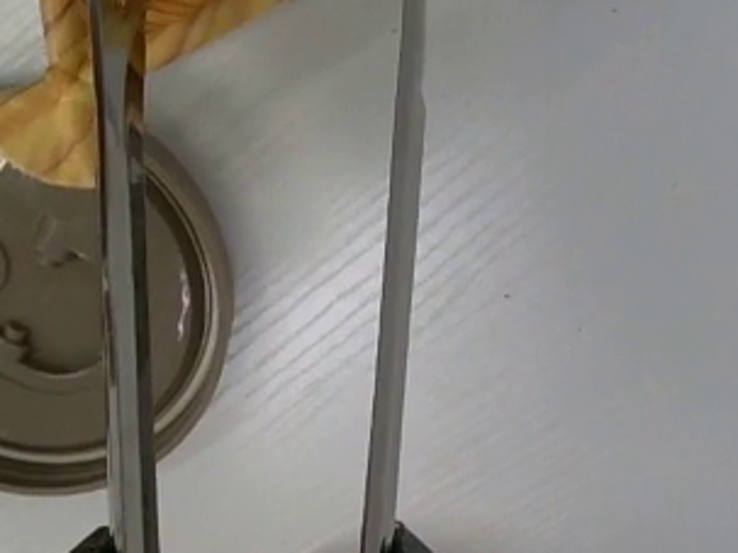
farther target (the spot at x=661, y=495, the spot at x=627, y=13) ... The spot at x=661, y=495
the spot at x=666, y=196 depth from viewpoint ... 0.269 m
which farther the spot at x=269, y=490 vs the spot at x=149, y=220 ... The spot at x=269, y=490
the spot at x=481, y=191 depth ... 0.266 m
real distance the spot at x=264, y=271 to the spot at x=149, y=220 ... 0.036 m
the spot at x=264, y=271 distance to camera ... 0.271 m
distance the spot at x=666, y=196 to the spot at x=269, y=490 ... 0.144 m
